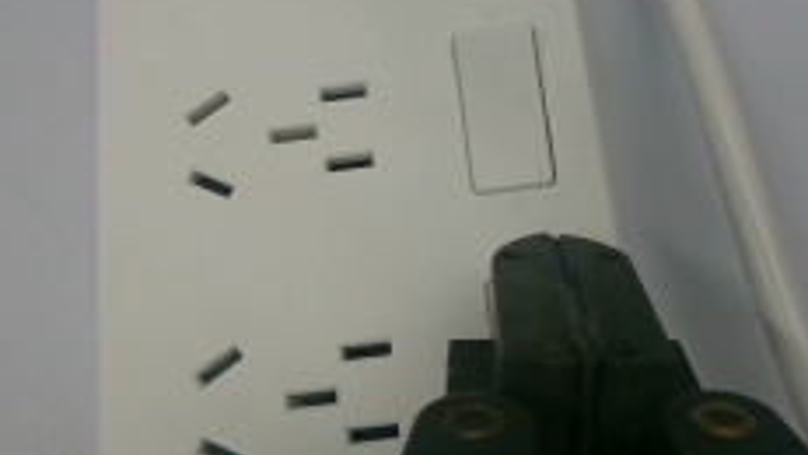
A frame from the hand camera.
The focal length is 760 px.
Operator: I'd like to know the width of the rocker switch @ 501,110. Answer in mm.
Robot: 13 mm
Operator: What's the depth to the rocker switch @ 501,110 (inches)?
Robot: 5.0 in
